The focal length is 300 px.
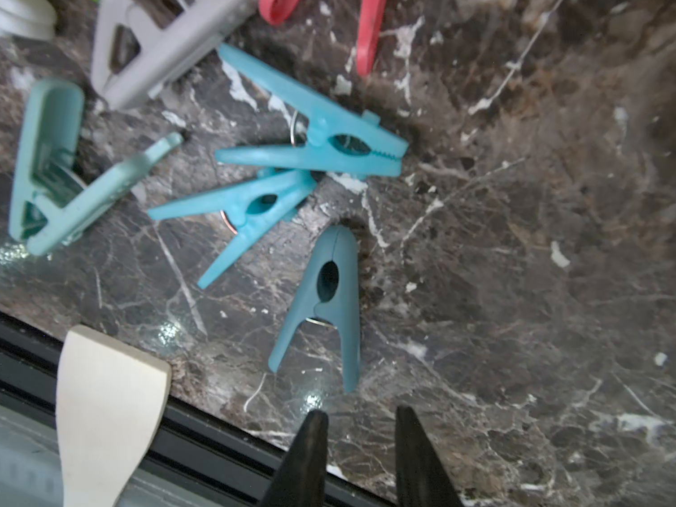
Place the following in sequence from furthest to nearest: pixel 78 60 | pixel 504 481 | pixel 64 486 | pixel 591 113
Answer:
pixel 64 486
pixel 504 481
pixel 78 60
pixel 591 113

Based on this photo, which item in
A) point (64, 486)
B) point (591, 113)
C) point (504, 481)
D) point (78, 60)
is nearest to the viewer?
point (591, 113)

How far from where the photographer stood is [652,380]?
0.345 ft

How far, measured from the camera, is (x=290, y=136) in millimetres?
90

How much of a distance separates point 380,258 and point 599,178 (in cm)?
7.0

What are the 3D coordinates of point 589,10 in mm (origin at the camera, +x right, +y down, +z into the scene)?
(63, -57, 71)

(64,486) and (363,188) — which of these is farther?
(64,486)

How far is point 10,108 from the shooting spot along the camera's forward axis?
0.111 m

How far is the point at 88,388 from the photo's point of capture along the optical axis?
0.152 meters

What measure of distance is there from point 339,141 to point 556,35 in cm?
6.2

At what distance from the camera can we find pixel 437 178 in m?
0.093

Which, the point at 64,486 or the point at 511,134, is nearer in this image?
the point at 511,134

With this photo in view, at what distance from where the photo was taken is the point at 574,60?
7.5cm

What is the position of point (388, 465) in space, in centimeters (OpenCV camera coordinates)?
(2.5, 9.8, 14.8)

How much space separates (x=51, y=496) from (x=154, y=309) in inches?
6.23

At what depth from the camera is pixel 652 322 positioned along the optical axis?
3.82 inches

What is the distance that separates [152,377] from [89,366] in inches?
1.18

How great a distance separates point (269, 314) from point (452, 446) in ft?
0.331

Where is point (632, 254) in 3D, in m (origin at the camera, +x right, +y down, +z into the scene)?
(0.095, 0.000, 0.090)

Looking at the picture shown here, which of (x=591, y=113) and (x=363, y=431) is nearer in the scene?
(x=591, y=113)

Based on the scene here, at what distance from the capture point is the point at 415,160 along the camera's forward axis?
0.092 meters

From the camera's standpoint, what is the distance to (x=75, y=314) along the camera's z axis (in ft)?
0.472

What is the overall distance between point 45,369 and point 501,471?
227 millimetres
